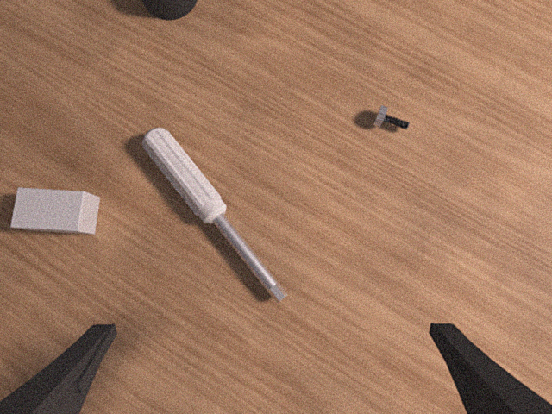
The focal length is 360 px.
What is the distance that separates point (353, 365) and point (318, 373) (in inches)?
0.90

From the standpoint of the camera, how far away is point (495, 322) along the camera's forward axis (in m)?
0.233

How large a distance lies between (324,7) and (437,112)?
117 mm

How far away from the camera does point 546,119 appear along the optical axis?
0.841 feet

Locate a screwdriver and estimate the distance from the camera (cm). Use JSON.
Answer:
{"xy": [203, 200], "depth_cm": 22.9}

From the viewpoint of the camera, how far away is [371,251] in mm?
242

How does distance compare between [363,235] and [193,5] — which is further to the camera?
[193,5]

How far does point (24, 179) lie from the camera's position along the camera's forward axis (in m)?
0.253

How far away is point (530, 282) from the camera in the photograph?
0.779 ft

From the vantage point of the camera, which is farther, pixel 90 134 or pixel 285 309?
pixel 90 134

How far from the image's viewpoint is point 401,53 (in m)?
0.266

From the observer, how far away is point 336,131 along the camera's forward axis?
256mm

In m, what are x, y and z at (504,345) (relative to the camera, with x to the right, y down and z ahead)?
(0.148, 0.090, 0.231)

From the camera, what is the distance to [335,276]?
0.785ft

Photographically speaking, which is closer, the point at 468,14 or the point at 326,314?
the point at 326,314

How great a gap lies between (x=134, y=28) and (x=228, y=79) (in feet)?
0.278

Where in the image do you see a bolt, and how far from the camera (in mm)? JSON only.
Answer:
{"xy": [389, 119], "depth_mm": 248}

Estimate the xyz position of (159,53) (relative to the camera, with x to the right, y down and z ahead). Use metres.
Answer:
(-0.087, -0.116, 0.268)

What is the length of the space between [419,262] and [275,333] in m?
0.107

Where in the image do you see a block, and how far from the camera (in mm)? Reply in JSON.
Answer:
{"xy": [55, 210], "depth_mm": 227}
